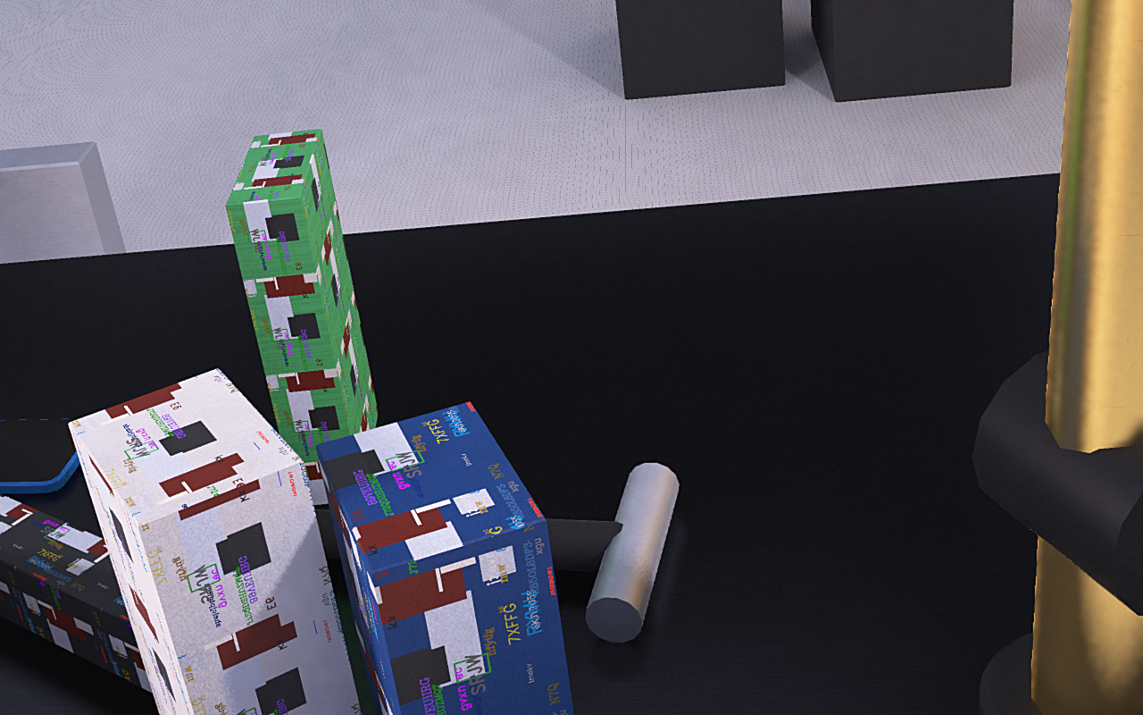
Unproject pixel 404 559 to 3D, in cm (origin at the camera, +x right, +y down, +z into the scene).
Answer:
(-5.8, 7.1, 54.8)

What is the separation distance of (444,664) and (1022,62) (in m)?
2.75

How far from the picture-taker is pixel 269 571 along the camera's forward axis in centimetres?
59.3

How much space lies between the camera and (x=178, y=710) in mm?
639

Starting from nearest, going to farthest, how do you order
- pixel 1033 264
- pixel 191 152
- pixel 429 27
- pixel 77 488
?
pixel 77 488 → pixel 1033 264 → pixel 191 152 → pixel 429 27

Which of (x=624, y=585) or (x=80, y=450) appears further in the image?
(x=624, y=585)

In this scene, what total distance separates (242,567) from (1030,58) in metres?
2.77

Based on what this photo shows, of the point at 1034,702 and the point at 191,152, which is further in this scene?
the point at 191,152

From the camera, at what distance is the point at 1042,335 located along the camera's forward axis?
0.93 metres

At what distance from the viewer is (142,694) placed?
0.74 meters

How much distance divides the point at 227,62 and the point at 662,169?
1.29 m

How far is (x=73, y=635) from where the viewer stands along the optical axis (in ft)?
2.49

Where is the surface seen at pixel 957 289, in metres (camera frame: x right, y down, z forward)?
(0.244, -0.043, 0.992)

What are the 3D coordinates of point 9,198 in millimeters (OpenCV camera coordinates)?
(-858, -242, 2400)

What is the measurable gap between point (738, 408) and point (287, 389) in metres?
0.26

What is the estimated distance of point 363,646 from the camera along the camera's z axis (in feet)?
2.15

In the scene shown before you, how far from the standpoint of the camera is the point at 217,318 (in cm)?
106.8

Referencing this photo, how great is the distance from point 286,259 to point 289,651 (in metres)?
0.24

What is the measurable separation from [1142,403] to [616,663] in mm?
288

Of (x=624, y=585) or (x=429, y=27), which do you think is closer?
(x=624, y=585)

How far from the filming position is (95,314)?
1.09 meters

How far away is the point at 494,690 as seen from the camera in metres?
0.59

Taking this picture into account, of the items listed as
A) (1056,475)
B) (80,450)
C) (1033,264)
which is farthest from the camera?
(1033,264)
